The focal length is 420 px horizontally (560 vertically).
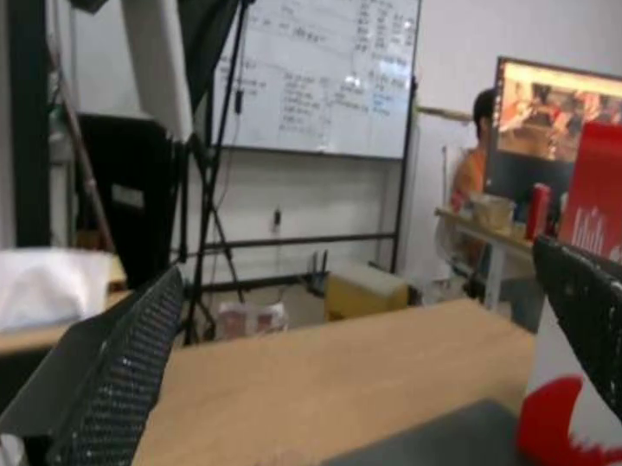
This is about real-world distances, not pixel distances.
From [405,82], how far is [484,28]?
1.00 m

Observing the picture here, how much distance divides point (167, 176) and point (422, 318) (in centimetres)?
173.1

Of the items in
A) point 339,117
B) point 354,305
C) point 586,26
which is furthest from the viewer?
point 586,26

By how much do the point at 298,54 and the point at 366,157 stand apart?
2.487ft

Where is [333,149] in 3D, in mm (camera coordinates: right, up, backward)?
(149, 409, -2732)

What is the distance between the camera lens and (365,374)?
60.4 cm

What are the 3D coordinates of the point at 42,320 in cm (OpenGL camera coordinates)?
(-28.0, -6.9, -44.3)

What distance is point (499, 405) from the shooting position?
56.8 centimetres

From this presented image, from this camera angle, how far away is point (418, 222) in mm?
3142

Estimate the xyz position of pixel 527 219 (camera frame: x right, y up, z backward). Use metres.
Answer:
(0.756, 0.036, -1.448)

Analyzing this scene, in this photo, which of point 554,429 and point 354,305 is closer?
point 554,429

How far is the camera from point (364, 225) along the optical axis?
329.6cm

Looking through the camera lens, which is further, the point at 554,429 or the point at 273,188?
the point at 273,188

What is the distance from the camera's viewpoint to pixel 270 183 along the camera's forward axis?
9.176 feet

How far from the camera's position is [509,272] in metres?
1.53

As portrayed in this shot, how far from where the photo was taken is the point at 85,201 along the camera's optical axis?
219.2 cm

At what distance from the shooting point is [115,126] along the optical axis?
225.3cm

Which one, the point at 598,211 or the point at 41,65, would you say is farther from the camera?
the point at 41,65

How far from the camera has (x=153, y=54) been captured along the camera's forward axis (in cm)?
107.5

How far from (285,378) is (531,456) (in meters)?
0.31

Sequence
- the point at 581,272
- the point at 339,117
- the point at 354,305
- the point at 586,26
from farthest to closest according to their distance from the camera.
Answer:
the point at 586,26
the point at 339,117
the point at 354,305
the point at 581,272

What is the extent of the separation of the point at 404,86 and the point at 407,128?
0.761ft

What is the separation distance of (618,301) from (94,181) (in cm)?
249.6
